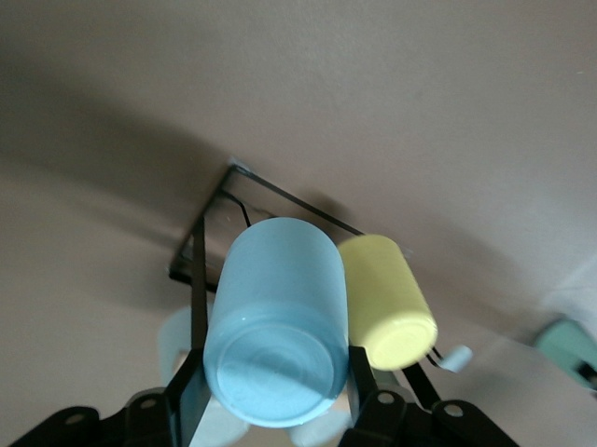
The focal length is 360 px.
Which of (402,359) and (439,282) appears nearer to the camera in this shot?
(402,359)

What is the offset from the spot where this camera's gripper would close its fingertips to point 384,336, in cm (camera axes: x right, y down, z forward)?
(6.7, 1.2, 7.9)

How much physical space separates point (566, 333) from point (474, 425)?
2.031ft

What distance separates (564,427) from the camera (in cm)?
85.6

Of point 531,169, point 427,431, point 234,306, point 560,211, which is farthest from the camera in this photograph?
point 560,211

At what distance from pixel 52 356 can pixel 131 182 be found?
0.739 ft

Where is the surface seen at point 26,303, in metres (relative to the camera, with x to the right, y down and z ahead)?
(-0.263, 0.073, 0.343)

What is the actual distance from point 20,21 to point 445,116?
346 millimetres

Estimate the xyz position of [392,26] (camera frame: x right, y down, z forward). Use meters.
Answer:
(0.075, -0.166, 0.296)

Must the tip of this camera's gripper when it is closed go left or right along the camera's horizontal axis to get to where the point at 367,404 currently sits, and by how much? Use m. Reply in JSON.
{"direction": "right", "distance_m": 0.031}

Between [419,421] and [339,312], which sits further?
[339,312]

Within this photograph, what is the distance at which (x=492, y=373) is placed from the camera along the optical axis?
637 mm

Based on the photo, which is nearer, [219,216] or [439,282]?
[219,216]

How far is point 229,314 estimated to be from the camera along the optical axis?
13.4 centimetres

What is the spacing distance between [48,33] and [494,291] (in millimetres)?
569

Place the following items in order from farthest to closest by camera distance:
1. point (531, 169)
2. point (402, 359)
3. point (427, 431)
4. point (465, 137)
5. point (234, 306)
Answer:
point (531, 169) → point (465, 137) → point (402, 359) → point (234, 306) → point (427, 431)

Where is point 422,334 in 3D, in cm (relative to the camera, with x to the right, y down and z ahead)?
(8.4, 7.5, 25.0)

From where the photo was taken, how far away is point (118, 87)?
0.888ft

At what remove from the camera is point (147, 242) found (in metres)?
0.342

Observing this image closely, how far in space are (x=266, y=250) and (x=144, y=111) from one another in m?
0.186

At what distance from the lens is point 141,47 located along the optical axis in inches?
10.28

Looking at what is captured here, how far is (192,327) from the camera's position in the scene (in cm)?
22.5

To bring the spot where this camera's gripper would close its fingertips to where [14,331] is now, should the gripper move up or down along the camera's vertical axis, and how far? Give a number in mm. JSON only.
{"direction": "down", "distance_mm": 41}

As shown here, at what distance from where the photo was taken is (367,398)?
0.379 feet

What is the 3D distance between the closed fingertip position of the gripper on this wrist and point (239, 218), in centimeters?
20.6

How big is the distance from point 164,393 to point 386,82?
0.298 meters

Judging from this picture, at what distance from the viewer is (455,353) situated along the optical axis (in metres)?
0.314
